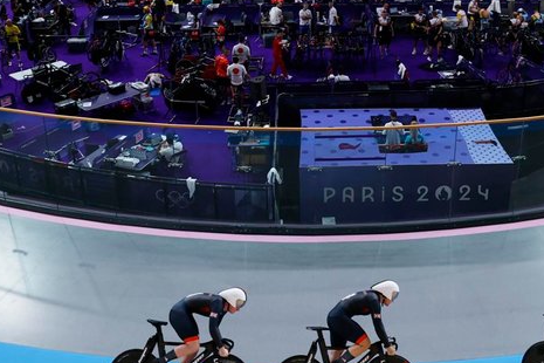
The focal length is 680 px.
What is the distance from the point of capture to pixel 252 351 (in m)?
6.81

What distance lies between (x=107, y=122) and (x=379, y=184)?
3.39 meters

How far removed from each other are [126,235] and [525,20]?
11687 millimetres

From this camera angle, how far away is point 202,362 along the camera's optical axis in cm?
554

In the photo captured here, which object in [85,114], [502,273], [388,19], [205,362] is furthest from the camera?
[388,19]

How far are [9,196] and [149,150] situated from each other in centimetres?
217

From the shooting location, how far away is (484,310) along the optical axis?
7.12m

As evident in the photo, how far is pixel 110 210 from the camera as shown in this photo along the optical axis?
29.2ft

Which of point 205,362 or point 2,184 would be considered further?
point 2,184

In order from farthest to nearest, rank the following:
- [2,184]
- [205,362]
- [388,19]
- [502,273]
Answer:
1. [388,19]
2. [2,184]
3. [502,273]
4. [205,362]

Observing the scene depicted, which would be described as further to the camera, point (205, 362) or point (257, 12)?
point (257, 12)

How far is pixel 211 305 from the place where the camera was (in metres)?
5.19

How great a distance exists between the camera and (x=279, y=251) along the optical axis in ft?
27.0

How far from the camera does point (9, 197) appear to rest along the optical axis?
9315 mm

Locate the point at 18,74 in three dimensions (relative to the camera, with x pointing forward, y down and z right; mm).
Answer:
(14019, -2170, -5018)

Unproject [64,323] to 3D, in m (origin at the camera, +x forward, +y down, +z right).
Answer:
(7.36, 1.43, -2.09)

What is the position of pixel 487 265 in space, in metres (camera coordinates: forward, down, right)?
(7.76, 0.96, 2.49)

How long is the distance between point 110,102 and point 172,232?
5025 mm

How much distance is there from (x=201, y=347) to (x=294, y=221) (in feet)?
10.1

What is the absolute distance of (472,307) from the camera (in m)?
7.17

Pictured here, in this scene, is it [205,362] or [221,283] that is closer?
[205,362]

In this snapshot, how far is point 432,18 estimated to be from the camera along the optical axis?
15.5m

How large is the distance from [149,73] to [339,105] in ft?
20.6
